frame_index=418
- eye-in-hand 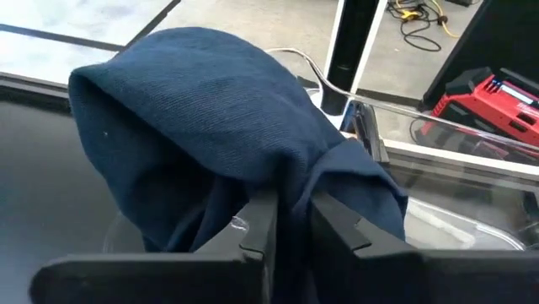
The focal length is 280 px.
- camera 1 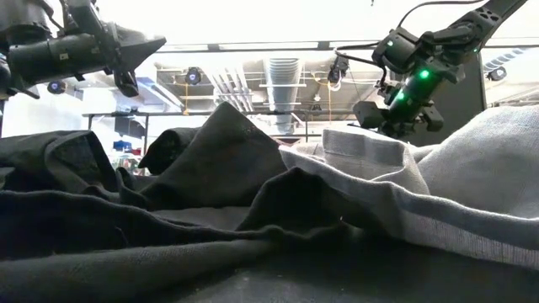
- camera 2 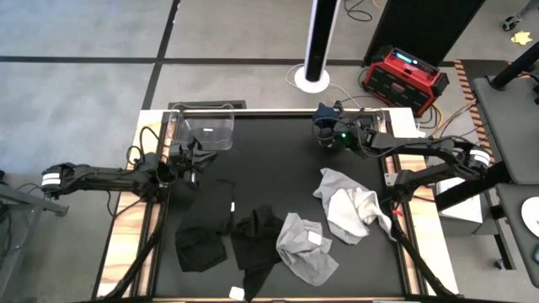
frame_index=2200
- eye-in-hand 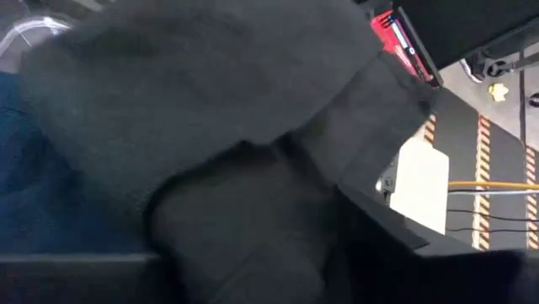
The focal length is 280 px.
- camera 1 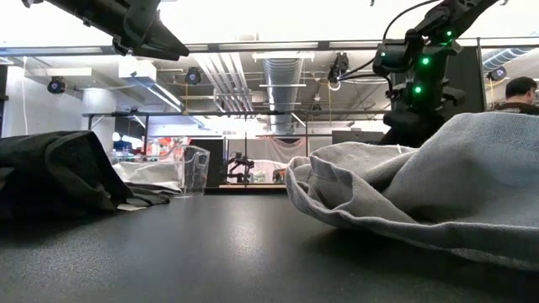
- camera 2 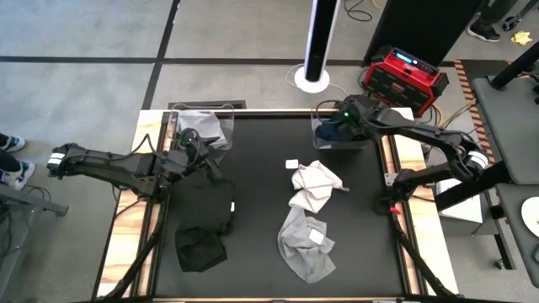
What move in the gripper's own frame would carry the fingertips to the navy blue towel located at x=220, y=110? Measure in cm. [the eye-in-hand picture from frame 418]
left by 2.6 cm, up by 3.6 cm, back by 0.6 cm
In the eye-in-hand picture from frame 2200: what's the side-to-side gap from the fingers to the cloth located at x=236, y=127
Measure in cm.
left by 2.2 cm
